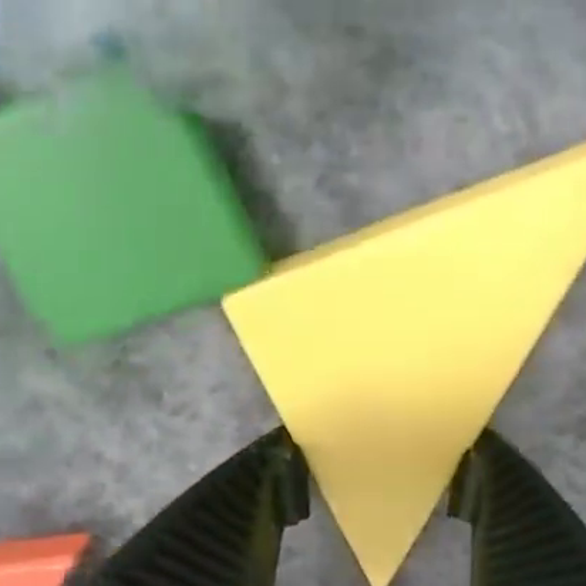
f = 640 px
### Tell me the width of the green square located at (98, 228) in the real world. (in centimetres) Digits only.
3.5

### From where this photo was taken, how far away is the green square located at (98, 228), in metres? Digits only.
0.095

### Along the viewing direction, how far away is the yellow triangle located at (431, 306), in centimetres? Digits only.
10.3

